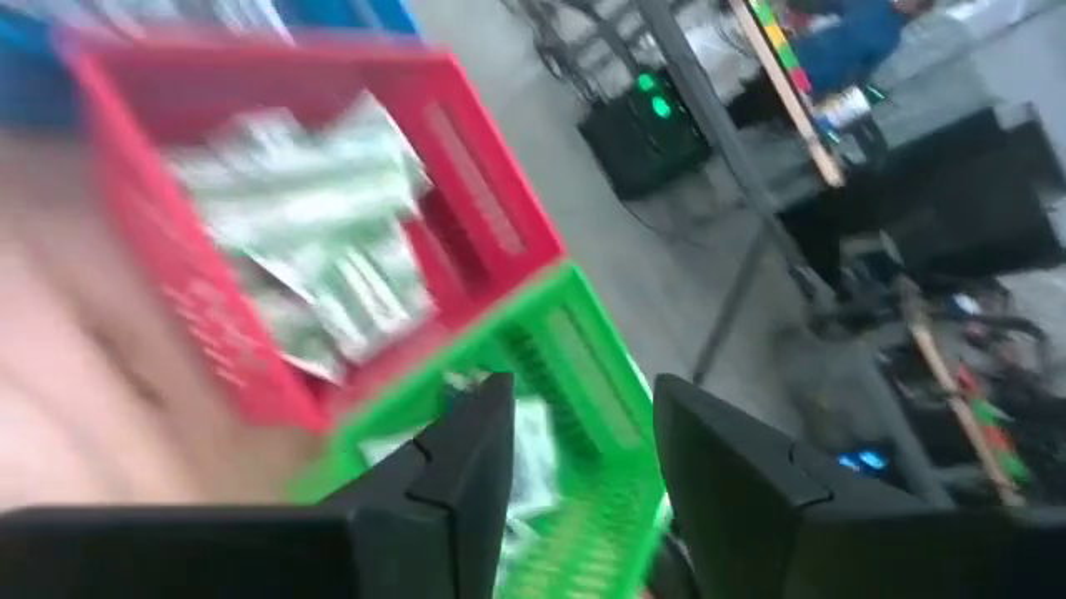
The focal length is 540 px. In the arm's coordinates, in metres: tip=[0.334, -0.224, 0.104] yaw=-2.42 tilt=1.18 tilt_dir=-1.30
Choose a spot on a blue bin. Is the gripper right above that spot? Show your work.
Blue bin: pixel (39, 92)
Where the gripper would land: (307, 503)
Gap right in the picture: about -0.109 m
Gap up in the picture: about 0.076 m
Picture right, in the arm's axes = (cos(yaw), sin(yaw)) = (cos(-2.42), sin(-2.42)) = (-0.751, -0.661)
Picture up, in the arm's axes = (-sin(yaw), cos(yaw)) = (0.661, -0.751)
Move = gap right * picture right + gap up * picture up = -0.109 * (-0.751, -0.661) + 0.076 * (0.661, -0.751) = (0.132, 0.015) m
Goal = tip + move = (0.334, -0.224) + (0.132, 0.015) = (0.466, -0.209) m
Distance to move = sqrt(0.132^2 + 0.015^2) = 0.133 m
Lined up (within 0.02 m)? 0.133 >= 0.02, so no
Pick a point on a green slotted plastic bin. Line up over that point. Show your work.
Green slotted plastic bin: pixel (545, 340)
Where the gripper would land: (307, 503)
Gap right in the picture: about 0.088 m
Gap up in the picture: about 0.091 m
Picture right, in the arm's axes = (cos(yaw), sin(yaw)) = (cos(-2.42), sin(-2.42)) = (-0.751, -0.661)
Picture up, in the arm's axes = (-sin(yaw), cos(yaw)) = (0.661, -0.751)
Move = gap right * picture right + gap up * picture up = 0.088 * (-0.751, -0.661) + 0.091 * (0.661, -0.751) = (-0.006, -0.127) m
Goal = tip + move = (0.334, -0.224) + (-0.006, -0.127) = (0.328, -0.351) m
Distance to move = sqrt((-0.006)^2 + (-0.127)^2) = 0.127 m
Lined up already (within 0.02 m)? 0.127 >= 0.02, so no
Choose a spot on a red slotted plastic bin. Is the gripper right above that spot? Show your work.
Red slotted plastic bin: pixel (169, 85)
Where the gripper would land: (307, 503)
Gap right in the picture: about -0.088 m
Gap up in the picture: about 0.088 m
Picture right, in the arm's axes = (cos(yaw), sin(yaw)) = (cos(-2.42), sin(-2.42)) = (-0.751, -0.661)
Picture up, in the arm's axes = (-sin(yaw), cos(yaw)) = (0.661, -0.751)
Move = gap right * picture right + gap up * picture up = -0.088 * (-0.751, -0.661) + 0.088 * (0.661, -0.751) = (0.124, -0.008) m
Goal = tip + move = (0.334, -0.224) + (0.124, -0.008) = (0.458, -0.232) m
Distance to move = sqrt(0.124^2 + (-0.008)^2) = 0.124 m
Lined up (within 0.02 m)? 0.124 >= 0.02, so no
